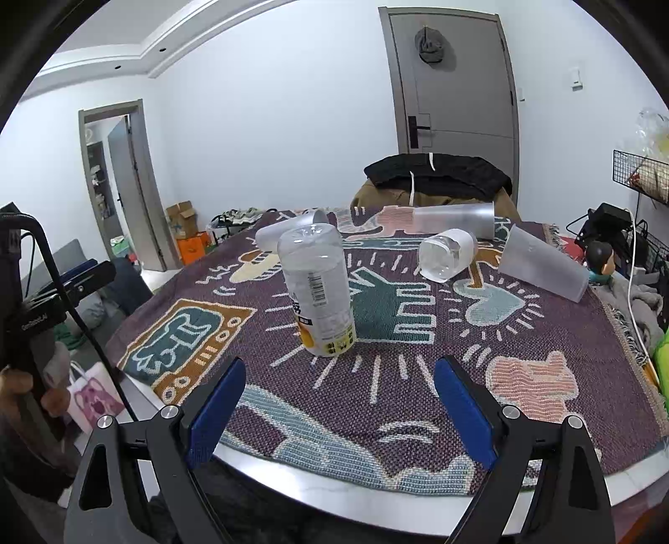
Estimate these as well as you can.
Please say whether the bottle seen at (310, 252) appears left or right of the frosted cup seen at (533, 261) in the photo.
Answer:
left
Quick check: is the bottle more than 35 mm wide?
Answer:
yes
